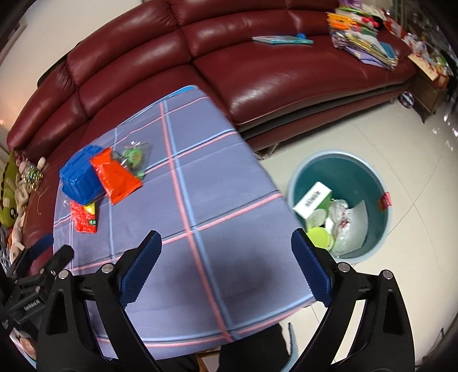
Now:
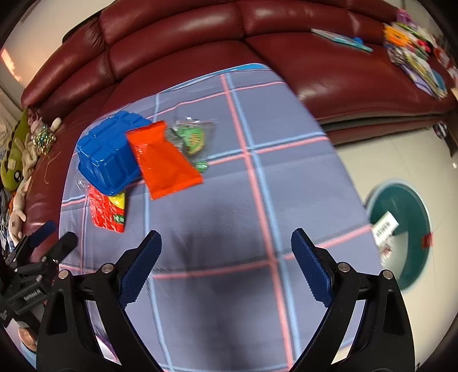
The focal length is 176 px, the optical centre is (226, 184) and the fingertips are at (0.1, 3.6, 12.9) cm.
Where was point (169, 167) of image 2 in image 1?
[119, 178]
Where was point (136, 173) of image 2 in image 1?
[101, 188]
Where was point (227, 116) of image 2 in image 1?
[160, 135]
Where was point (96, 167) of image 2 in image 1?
[73, 185]
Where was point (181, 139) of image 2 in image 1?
[125, 158]
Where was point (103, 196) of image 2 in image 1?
[80, 206]
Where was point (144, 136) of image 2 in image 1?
[100, 159]
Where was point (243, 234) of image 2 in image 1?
[168, 216]
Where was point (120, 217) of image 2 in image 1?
[93, 220]
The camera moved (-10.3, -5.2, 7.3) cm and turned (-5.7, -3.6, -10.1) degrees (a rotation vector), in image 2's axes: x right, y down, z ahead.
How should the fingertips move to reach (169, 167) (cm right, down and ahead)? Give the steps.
Match in image 1: (119, 178)
Lens distortion: too large to triangulate
Depth by eye: about 22.7 cm
Right of the camera: about -7.6 cm
Down from the camera: about -2.2 cm
Offset = (right, down, depth) - fingertips = (-7.6, -2.2, 22.7) - (0.1, 3.6, 12.9) = (-7.7, -5.8, 9.8) cm
Between the fingers? no
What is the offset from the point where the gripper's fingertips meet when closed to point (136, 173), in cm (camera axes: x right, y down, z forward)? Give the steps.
Match in image 1: (101, 188)
Lens distortion: too large to triangulate
Depth by eye: about 24.4 cm
Right of the camera: about -13.8 cm
Down from the camera: about -1.6 cm
Offset = (right, down, depth) - fingertips = (-13.8, -1.6, 24.4) - (0.1, 3.6, 12.9) = (-13.9, -5.2, 11.5) cm
Between the fingers? no
